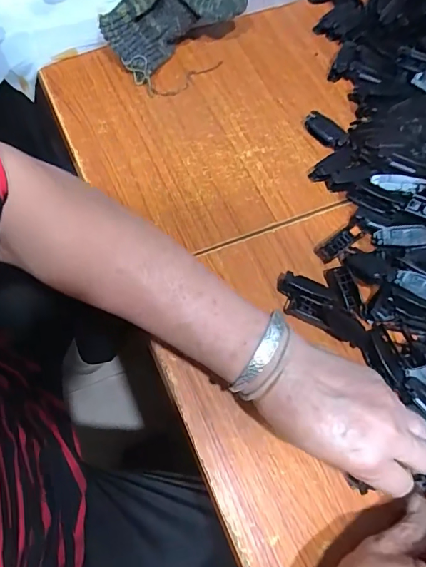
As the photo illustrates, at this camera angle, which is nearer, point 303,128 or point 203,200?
point 203,200

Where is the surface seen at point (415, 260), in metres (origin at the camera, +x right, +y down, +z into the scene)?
(0.171, -0.017, 0.404)

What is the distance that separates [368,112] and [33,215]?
0.380 m

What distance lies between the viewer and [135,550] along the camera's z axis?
1.285 feet

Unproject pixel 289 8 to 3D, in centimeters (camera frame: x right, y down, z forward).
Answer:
(8.3, -32.5, 54.5)

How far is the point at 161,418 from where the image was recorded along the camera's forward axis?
88.3 centimetres

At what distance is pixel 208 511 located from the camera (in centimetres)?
44.0

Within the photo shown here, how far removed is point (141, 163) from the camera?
1.418 ft

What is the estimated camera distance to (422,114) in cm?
45.0

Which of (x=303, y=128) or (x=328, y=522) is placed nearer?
(x=328, y=522)

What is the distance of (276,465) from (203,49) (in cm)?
44.8

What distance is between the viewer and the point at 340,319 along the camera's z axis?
0.382 meters

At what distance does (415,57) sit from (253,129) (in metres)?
0.166

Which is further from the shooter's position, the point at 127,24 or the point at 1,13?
the point at 1,13

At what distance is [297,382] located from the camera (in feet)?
0.975

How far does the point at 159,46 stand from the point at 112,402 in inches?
27.09

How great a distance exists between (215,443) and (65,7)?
1.647 feet

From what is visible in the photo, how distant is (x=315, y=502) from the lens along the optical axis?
342 mm

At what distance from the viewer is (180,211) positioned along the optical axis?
41.6 cm

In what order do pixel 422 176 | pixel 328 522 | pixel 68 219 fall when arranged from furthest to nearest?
pixel 422 176 > pixel 328 522 > pixel 68 219

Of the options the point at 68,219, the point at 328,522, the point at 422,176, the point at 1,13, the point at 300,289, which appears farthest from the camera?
the point at 1,13

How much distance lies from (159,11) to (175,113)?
3.92 inches

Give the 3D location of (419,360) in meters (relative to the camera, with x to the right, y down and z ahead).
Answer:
(0.162, 0.065, 0.369)
